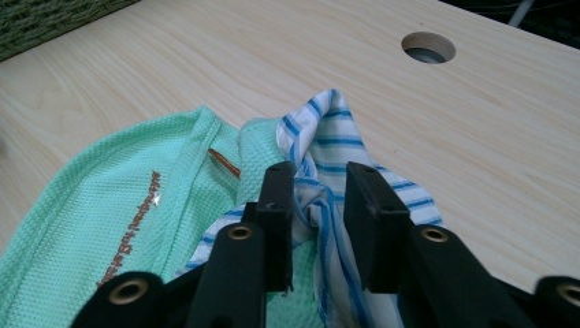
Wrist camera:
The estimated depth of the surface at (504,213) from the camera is 18.2 centimeters.
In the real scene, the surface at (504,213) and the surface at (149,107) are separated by 26.4 centimeters, point to point.
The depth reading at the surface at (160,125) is 22.1 centimeters.
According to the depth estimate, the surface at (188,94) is 24.7 centimeters from the camera.
